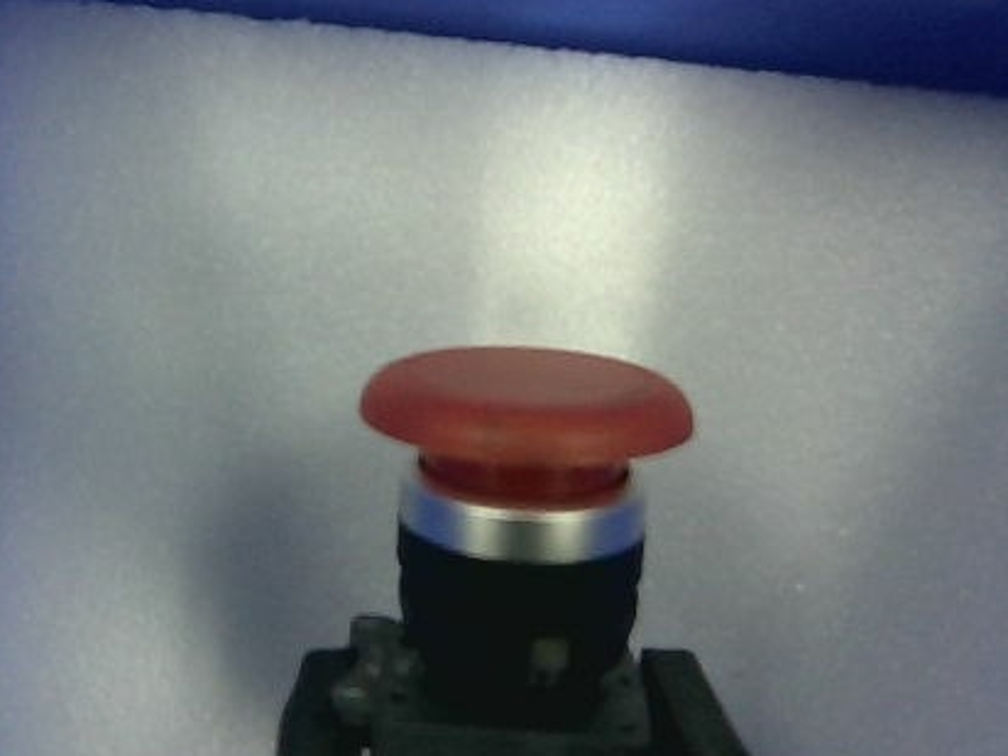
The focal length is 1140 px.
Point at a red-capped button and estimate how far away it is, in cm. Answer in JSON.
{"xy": [541, 426], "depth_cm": 13.0}
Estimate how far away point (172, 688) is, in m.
0.175
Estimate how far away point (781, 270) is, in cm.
16.1
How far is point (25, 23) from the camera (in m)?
0.160
